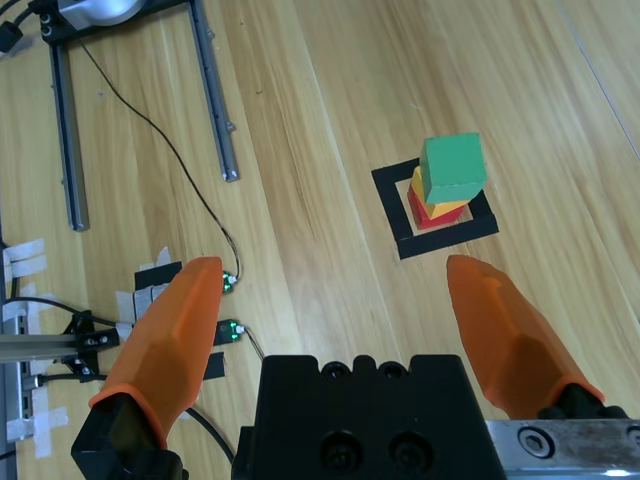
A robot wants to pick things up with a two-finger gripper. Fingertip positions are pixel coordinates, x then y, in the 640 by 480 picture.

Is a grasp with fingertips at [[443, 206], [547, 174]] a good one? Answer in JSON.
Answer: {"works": false, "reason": "finger_hits_object"}

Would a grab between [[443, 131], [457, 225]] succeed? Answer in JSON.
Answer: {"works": true}

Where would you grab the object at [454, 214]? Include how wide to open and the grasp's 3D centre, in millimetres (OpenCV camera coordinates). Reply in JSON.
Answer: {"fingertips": [[396, 187], [500, 165]], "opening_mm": 85, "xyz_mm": [104, -59, 318]}

